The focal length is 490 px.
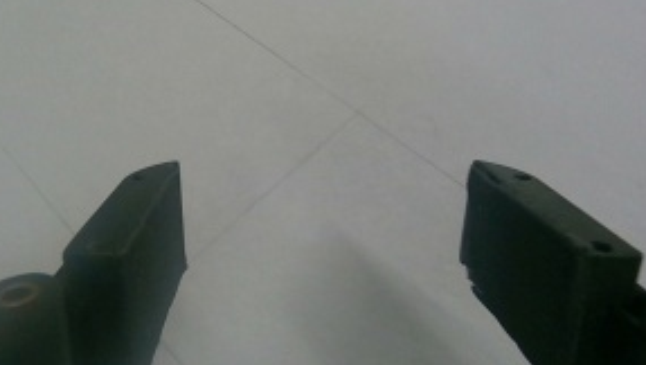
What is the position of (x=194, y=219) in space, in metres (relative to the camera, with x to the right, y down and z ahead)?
(-0.039, 0.011, 0.145)

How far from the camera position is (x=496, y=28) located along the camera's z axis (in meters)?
0.185

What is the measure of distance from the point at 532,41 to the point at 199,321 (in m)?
0.149

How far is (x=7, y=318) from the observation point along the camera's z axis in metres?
0.058

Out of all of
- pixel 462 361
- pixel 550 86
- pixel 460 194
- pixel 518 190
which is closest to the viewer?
pixel 518 190

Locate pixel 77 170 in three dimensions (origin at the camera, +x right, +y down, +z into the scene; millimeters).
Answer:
(-80, -4, 152)

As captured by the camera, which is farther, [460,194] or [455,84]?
[455,84]

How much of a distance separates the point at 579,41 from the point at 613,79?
0.019 m

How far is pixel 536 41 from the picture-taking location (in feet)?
0.595

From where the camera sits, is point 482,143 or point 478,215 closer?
point 478,215

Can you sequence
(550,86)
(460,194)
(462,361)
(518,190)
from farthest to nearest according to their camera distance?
(550,86), (460,194), (462,361), (518,190)

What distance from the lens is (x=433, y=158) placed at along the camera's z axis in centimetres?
15.6

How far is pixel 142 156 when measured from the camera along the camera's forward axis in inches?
6.10

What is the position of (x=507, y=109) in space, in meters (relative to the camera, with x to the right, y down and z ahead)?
(0.060, -0.024, 0.166)

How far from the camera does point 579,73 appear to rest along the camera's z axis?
17.4 centimetres

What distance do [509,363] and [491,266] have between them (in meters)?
0.048

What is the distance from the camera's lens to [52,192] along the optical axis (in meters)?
0.148

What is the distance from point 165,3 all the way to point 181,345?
0.135m

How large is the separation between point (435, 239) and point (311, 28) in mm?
92

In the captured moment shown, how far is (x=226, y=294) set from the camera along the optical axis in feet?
0.439

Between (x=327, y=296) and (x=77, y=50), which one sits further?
(x=77, y=50)

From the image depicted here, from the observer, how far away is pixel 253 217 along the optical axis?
145 mm
